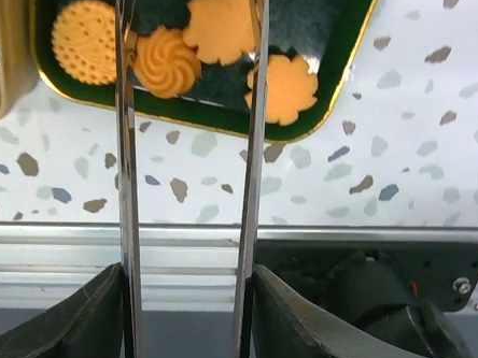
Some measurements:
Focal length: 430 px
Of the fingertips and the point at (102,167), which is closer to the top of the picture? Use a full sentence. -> The point at (102,167) is closer to the top edge than the fingertips.
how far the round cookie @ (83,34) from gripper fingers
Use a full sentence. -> The distance separating the round cookie @ (83,34) from the fingertips is 16.9 cm.
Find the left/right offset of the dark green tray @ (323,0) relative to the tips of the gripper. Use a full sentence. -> The side offset from the fingertips to the dark green tray @ (323,0) works out to 7.8 cm to the right.
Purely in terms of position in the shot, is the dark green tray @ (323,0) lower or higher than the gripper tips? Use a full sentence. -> The dark green tray @ (323,0) is higher in the shot.
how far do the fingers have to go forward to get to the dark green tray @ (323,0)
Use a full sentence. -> In the gripper's forward direction, the gap from the tips to the dark green tray @ (323,0) measures 17.5 cm.
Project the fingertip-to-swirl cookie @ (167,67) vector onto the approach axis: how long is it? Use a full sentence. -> To be level with the swirl cookie @ (167,67), the gripper must still advance 15.1 cm.
